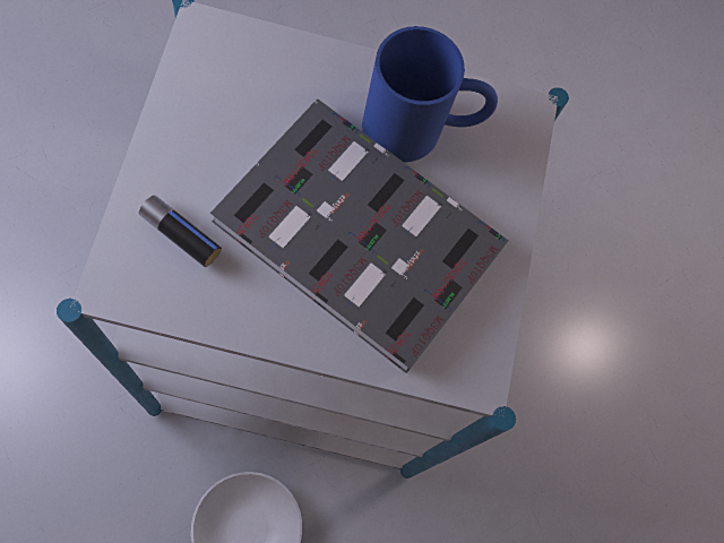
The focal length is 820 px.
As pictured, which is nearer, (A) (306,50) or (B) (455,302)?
(B) (455,302)

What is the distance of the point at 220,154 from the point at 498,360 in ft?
0.954

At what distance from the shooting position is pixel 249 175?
673 mm

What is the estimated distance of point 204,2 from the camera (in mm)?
1320

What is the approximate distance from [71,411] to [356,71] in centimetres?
64.3

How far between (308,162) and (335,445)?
53.7 cm

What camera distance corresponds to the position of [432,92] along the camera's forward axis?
709mm

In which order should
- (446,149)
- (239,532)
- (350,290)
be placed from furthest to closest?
(239,532) > (446,149) > (350,290)

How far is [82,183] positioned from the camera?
1200 millimetres

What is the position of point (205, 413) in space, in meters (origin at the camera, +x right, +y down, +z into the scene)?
(-0.212, 0.192, 1.104)

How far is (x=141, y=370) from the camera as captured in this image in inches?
37.53

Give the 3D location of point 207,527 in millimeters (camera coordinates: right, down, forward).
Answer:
(-199, 330, 1053)

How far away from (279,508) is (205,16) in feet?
2.091

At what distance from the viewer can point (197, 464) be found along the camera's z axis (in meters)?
1.092

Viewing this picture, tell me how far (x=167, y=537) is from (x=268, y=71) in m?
0.642

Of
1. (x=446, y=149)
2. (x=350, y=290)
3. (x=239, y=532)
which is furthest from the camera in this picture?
(x=239, y=532)

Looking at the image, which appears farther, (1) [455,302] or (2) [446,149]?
(2) [446,149]

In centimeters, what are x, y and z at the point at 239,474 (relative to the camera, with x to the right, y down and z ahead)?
(-15.7, 26.0, 104.8)

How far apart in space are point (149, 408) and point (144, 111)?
47.6 centimetres

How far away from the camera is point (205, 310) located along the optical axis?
65.3 centimetres

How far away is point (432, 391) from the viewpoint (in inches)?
25.65

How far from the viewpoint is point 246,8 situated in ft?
4.345
